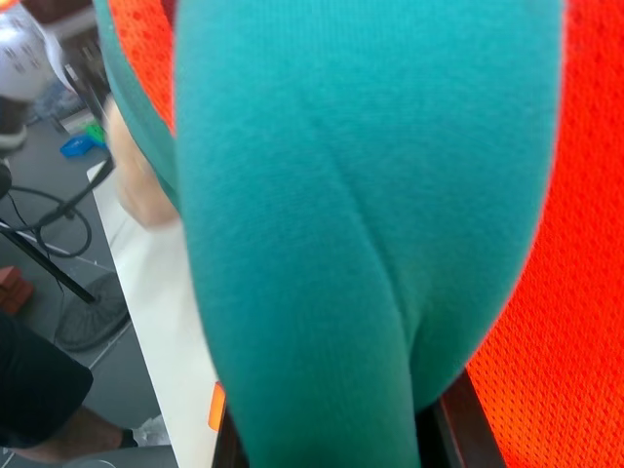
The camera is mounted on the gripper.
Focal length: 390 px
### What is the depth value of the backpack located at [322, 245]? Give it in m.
Somewhere near 0.053 metres.

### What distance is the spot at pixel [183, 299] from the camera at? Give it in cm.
The depth is 34.1 centimetres.

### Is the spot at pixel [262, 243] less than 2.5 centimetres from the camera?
no

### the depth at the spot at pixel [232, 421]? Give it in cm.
Approximately 6.0 centimetres.

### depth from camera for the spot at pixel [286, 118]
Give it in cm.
Depth: 5.4 centimetres.

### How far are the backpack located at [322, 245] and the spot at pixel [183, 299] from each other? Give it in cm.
Somewhere around 31.4 centimetres.

